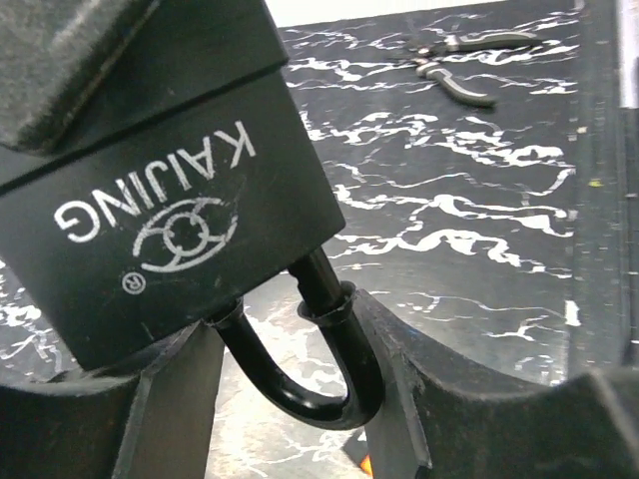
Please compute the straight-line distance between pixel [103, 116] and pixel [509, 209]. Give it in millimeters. About 376 mm apart.
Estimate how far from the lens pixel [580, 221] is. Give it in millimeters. Somewhere near 358 mm.
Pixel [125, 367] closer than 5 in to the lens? yes
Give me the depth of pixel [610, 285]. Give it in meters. About 0.323 m from the camera.
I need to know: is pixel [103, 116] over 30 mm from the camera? yes
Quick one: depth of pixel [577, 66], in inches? Depth: 18.2 in.
